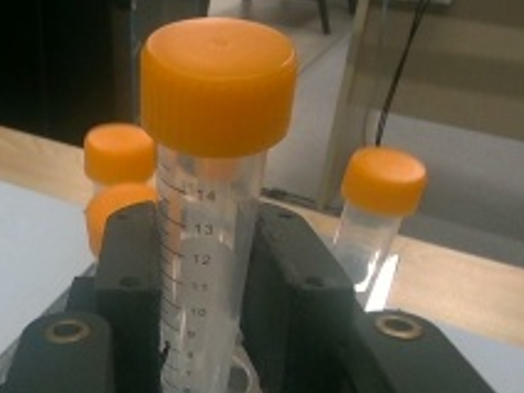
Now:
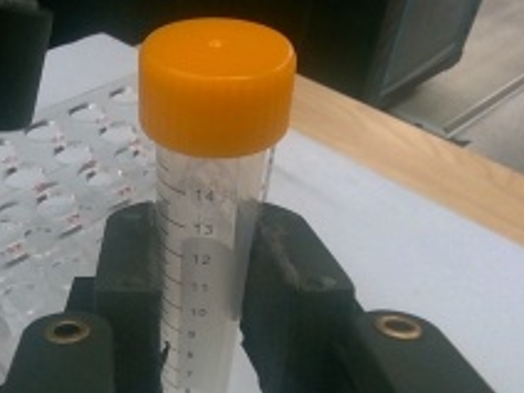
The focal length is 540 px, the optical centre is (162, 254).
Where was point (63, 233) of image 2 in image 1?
out of view
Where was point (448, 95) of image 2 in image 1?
hidden
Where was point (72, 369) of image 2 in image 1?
on the gripper
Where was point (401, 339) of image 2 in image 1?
on the gripper
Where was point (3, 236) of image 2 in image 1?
out of view
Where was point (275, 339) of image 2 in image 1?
on the gripper
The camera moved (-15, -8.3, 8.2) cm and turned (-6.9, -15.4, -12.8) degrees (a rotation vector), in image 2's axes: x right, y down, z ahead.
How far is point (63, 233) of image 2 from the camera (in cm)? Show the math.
Match in image 1: out of view, so can't triangulate
Estimated depth ≈ 19.7 cm
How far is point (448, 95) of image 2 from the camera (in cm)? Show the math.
Match in image 1: hidden, so can't triangulate
Estimated depth ≈ 179.7 cm
